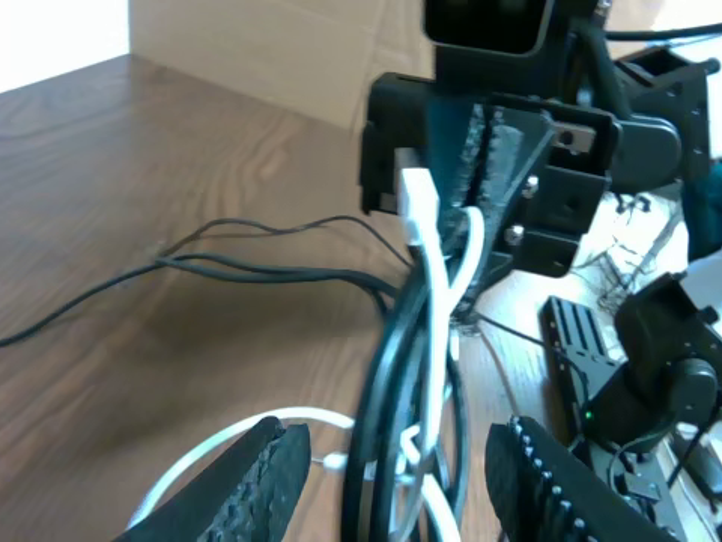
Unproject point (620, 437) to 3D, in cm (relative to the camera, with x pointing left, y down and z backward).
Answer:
(-21.8, 14.0, -39.2)

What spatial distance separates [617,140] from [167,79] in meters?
0.839

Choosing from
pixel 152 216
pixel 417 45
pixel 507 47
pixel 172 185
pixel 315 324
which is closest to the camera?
pixel 507 47

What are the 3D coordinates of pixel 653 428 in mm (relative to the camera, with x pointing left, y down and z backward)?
(-234, 126, -370)

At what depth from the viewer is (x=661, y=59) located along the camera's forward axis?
10.25 inches

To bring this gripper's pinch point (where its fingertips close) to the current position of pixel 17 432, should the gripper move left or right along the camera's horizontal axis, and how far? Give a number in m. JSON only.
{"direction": "left", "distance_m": 0.222}

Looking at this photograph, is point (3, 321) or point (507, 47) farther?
point (3, 321)

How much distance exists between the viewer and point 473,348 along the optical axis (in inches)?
19.90

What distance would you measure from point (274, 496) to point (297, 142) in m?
0.750

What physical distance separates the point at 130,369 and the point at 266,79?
2.071 ft

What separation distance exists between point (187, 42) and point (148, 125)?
240 mm

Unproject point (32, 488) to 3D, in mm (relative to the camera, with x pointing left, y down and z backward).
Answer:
(192, 127, -299)

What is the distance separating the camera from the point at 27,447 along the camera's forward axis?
31.6 centimetres

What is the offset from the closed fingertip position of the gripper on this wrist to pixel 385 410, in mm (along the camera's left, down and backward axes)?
(2, -7, 1)

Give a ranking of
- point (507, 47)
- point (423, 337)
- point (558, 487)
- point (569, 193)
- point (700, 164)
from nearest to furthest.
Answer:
point (558, 487), point (423, 337), point (507, 47), point (569, 193), point (700, 164)

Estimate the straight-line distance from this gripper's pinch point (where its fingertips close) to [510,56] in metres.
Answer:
0.142

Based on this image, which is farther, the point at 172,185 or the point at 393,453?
the point at 172,185

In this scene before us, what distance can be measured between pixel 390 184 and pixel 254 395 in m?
0.241

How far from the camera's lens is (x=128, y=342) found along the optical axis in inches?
15.72

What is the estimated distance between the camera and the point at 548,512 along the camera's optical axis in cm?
7.6

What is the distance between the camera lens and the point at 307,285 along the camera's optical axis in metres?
0.516

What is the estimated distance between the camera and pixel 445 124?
16.9 cm

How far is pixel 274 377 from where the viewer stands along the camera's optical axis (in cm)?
40.9

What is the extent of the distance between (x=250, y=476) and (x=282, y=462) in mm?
11

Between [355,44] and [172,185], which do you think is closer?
[172,185]

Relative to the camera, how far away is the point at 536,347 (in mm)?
534

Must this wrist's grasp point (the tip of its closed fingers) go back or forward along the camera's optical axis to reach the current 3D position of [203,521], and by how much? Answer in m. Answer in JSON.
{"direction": "back", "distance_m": 0.026}
